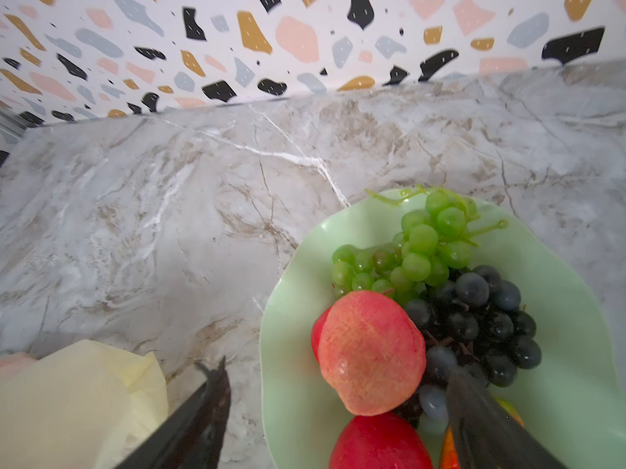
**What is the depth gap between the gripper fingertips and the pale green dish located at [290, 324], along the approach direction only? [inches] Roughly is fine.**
4 in

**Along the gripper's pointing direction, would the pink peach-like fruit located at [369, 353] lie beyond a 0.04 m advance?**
Nope

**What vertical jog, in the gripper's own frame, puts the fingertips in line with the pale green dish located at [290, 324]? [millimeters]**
Down by 68 mm

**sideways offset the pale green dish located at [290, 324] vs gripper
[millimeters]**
Left by 41 mm

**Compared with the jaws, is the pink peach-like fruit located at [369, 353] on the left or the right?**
Right

